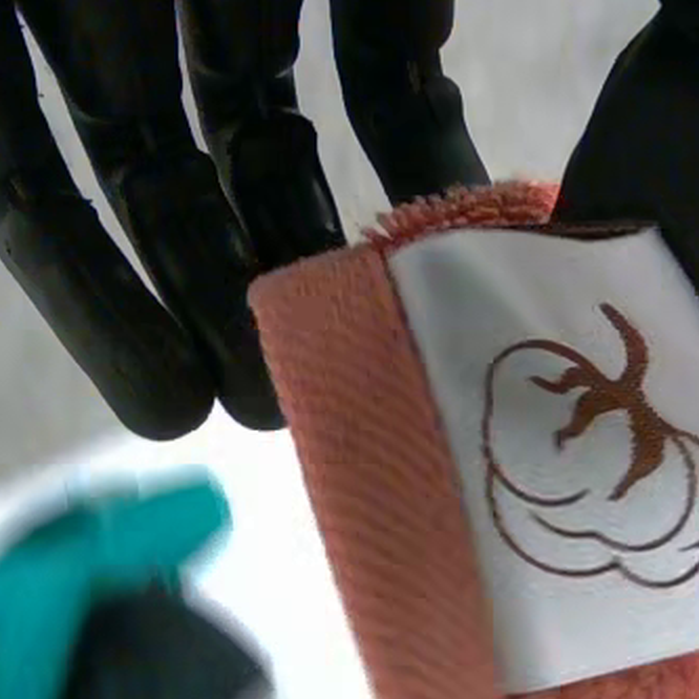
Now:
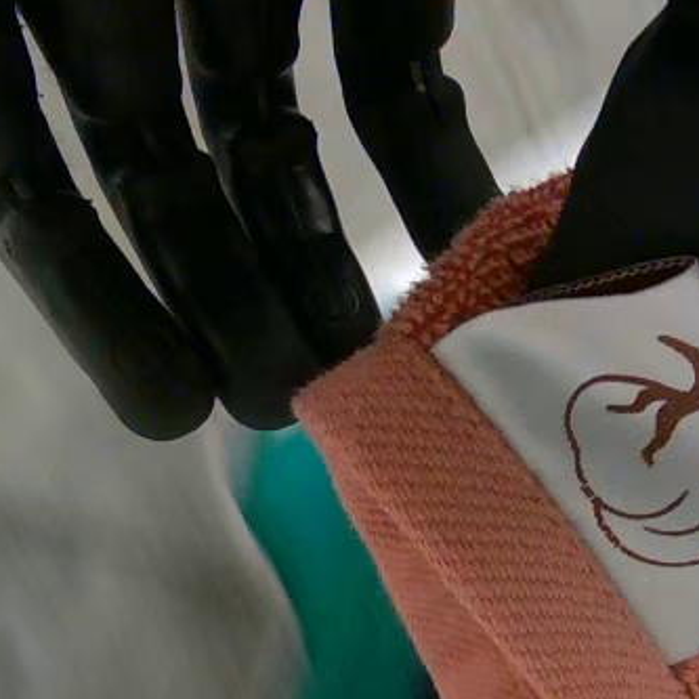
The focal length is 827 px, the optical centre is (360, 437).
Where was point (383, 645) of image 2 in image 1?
out of view
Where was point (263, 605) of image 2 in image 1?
out of view
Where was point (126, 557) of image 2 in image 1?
out of view
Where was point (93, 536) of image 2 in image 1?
out of view
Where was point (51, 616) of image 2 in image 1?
out of view
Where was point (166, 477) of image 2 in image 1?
out of view
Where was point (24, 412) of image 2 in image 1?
out of view
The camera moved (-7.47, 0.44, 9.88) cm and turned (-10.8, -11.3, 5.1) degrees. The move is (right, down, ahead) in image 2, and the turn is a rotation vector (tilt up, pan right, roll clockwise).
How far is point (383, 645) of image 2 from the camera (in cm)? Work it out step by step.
Same point in image 1: out of view, so can't triangulate
Estimated depth ≈ 25.5 cm
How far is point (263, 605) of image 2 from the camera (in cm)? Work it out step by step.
Same point in image 1: out of view, so can't triangulate
Estimated depth ≈ 27.3 cm
